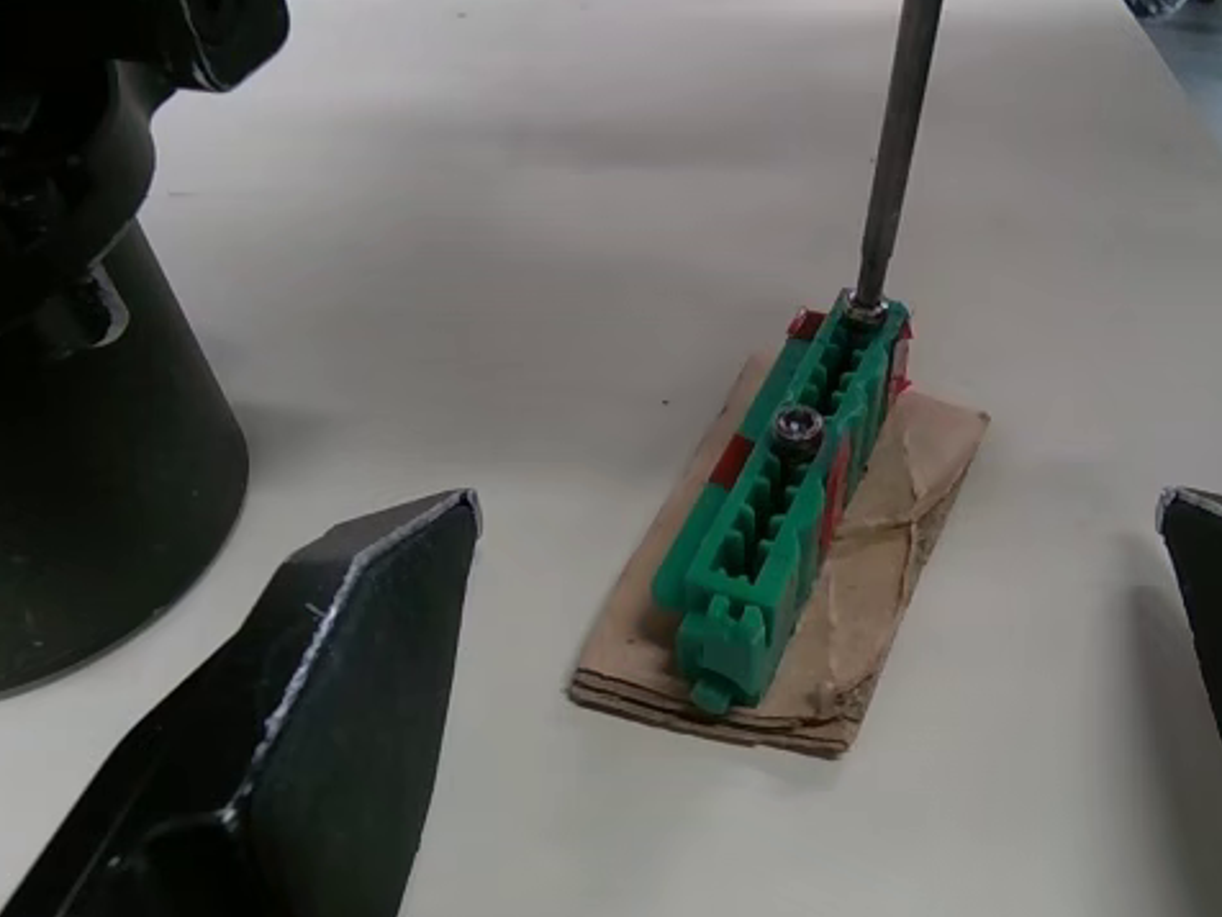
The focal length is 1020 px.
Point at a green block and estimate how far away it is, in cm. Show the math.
Pixel: (740, 563)
Edges: (716, 469), (836, 523)
Size in pixels = √((836 − 716)² + (523 − 469)²) = 132 px
Real size ≈ 1.3 cm
Depth = focal length × real size / size in pixels = 1020 × 1.3 / 132 = 10.0 cm
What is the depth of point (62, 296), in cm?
7.8
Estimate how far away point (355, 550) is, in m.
0.077
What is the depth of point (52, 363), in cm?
8.2
